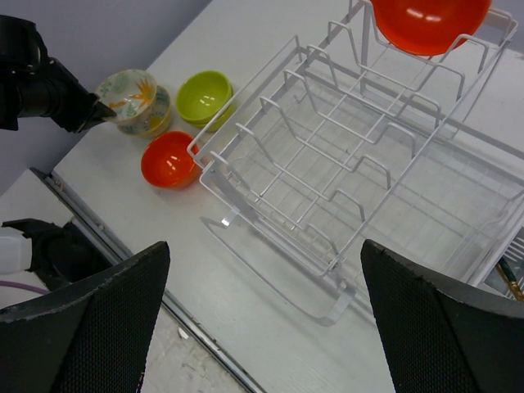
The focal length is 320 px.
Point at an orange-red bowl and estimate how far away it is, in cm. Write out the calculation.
Pixel: (168, 165)
Endpoints: (141, 168), (190, 155)
Span in pixels = sqrt((190 - 141)^2 + (168 - 155)^2) = 51 px
Actual span: about 8.9 cm
Depth = focal length * actual span / span in pixels = 320 * 8.9 / 51 = 55.8 cm
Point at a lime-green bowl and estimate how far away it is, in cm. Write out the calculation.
Pixel: (206, 92)
Endpoints: (182, 117), (222, 74)
Span in pixels = sqrt((222 - 182)^2 + (117 - 74)^2) = 59 px
Actual span: about 11.2 cm
Depth = focal length * actual span / span in pixels = 320 * 11.2 / 59 = 60.7 cm
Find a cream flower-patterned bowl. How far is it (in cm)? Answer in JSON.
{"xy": [128, 92], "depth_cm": 61.0}
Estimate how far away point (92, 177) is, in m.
0.675
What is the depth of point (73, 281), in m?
0.534
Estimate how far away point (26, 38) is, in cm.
40.5
